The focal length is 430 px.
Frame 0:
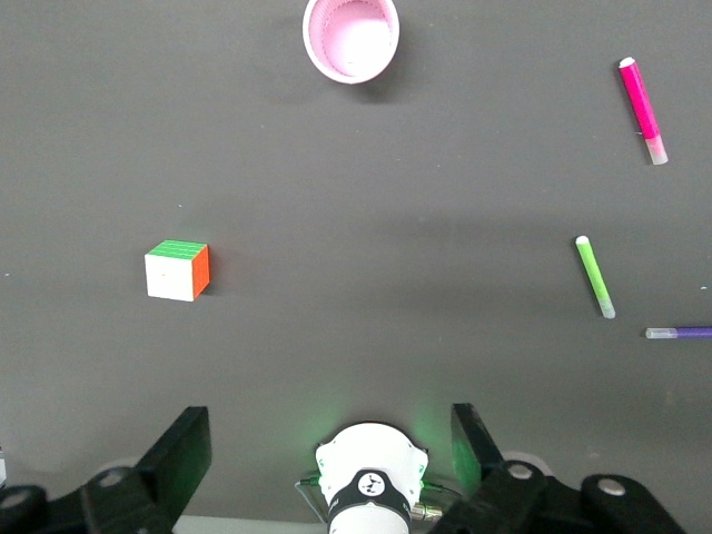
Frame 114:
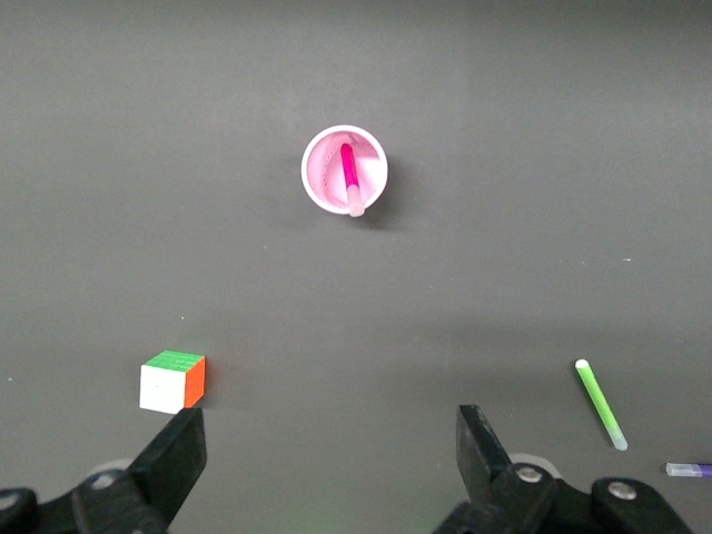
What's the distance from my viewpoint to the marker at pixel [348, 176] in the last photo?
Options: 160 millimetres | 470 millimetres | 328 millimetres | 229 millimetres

470 millimetres

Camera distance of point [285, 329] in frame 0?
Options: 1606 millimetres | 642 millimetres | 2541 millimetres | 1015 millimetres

642 millimetres

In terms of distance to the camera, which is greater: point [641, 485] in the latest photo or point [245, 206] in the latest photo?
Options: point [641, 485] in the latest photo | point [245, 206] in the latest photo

point [245, 206] in the latest photo

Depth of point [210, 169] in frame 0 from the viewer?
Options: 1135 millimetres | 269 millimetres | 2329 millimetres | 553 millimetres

553 millimetres

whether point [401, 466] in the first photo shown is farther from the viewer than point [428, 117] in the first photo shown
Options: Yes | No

Yes

